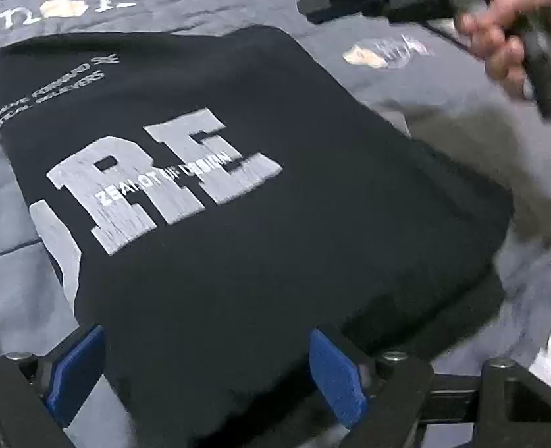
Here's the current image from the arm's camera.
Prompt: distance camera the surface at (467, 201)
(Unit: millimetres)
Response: 302

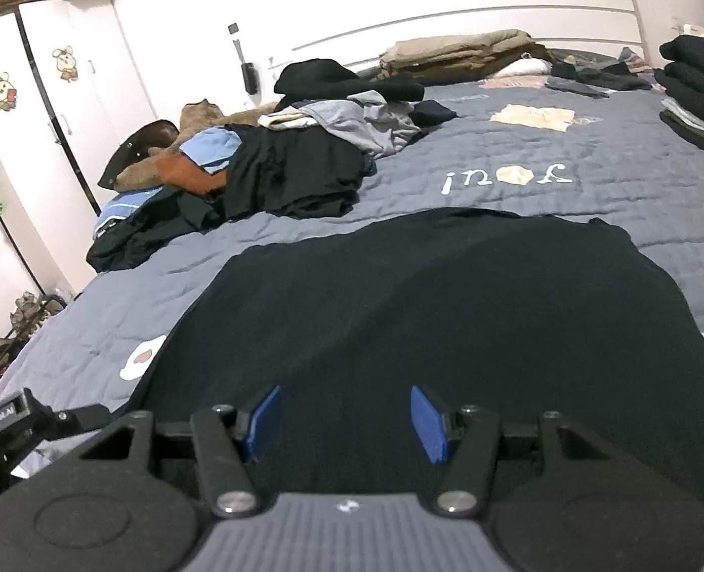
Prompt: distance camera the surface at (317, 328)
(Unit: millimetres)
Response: 311

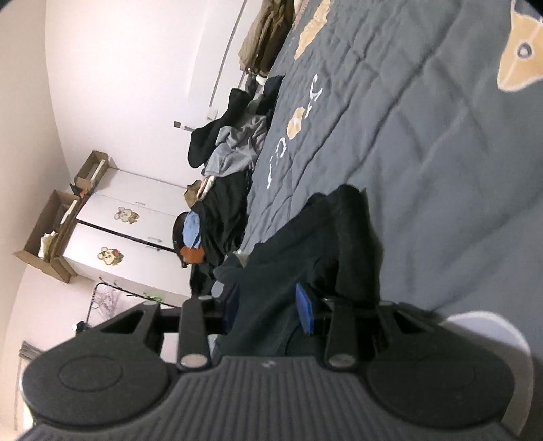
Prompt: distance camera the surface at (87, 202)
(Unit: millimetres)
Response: 2144

